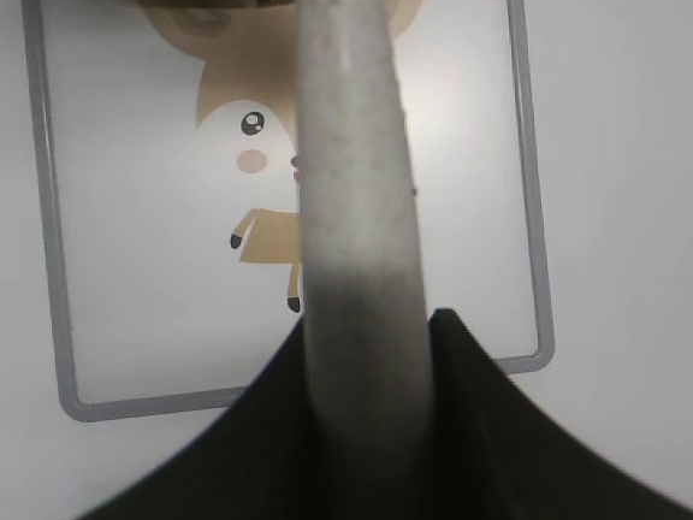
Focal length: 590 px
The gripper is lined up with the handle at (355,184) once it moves 4 millimetres to the left and 45 millimetres up.
